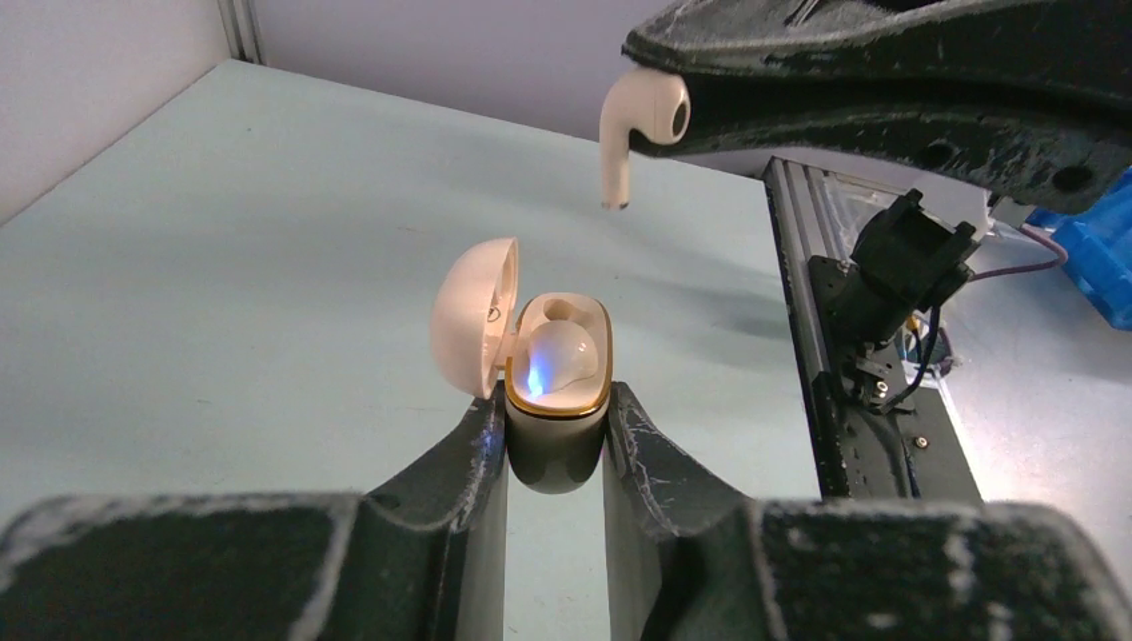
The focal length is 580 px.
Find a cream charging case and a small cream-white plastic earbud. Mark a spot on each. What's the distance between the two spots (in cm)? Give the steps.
Cream charging case: pixel (481, 347), depth ≈ 11.6 cm
Small cream-white plastic earbud: pixel (563, 350), depth ≈ 12.0 cm
Gap in the image plane ≈ 1.7 cm
Depth gap = 12.0 − 11.6 = 0.4 cm
Total distance = √(gap in the image plane² + depth gap²) = √(1.7² + 0.4²) = 1.7 cm
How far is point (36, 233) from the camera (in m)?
0.48
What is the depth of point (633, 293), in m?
0.56
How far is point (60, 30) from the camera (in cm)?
50.7
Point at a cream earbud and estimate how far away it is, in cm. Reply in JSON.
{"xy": [646, 106], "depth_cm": 11.9}
